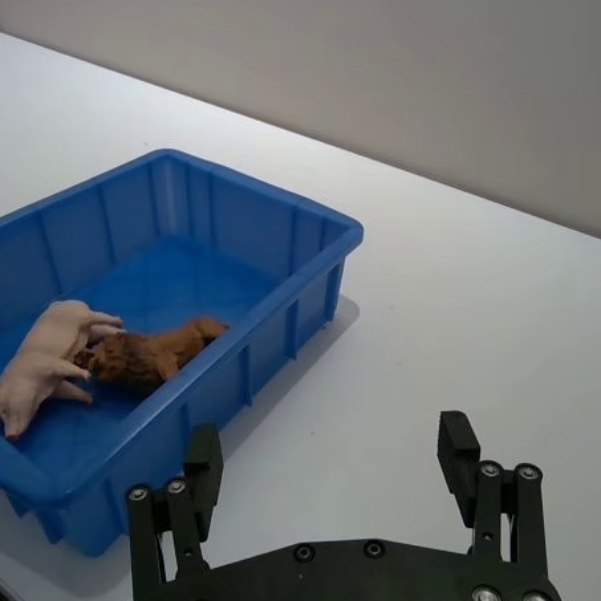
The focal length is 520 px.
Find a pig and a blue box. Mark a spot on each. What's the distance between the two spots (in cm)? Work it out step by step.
Pig: pixel (39, 372), depth ≈ 27.7 cm
Blue box: pixel (171, 238), depth ≈ 42.7 cm
Gap across the image ≈ 9.4 cm
Depth gap = 42.7 - 27.7 = 15.0 cm
Distance = √(gap across the image² + depth gap²) = √(9.4² + 15.0²) = 17.7 cm
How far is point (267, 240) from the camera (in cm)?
38.8
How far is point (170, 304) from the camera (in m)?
0.369
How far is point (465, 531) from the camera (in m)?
0.266
